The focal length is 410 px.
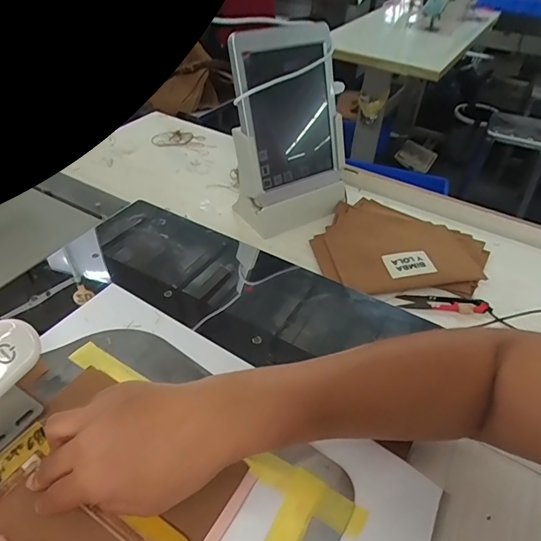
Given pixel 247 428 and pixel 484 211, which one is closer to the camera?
pixel 247 428

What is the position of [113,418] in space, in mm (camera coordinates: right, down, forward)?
(-100, 94, 264)

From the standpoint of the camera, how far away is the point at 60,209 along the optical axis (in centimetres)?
59.2

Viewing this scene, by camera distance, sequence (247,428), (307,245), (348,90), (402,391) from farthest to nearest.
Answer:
(348,90)
(307,245)
(402,391)
(247,428)

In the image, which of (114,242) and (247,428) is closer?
(247,428)

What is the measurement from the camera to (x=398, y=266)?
1.722 feet

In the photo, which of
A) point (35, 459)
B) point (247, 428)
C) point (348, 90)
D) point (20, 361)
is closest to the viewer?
point (20, 361)

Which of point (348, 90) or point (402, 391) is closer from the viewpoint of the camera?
point (402, 391)

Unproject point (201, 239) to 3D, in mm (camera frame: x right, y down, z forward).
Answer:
(-91, -41, 548)

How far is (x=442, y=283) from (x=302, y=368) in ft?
0.989

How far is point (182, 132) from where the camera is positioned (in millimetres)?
821

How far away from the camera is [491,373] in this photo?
301mm

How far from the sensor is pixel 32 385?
372 millimetres

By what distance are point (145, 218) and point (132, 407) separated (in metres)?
0.358

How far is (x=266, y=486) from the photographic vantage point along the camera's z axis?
32.2 cm

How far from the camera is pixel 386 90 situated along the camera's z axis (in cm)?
186.9

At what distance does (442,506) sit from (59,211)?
0.576 metres

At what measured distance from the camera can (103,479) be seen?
25.0 centimetres

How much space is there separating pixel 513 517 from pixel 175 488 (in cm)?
26.8

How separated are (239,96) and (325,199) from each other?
0.661 ft

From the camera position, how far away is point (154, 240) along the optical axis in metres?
0.539

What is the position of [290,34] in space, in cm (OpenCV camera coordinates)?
(2.6, -31.1, 54.6)

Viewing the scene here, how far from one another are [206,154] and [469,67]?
6.174 ft
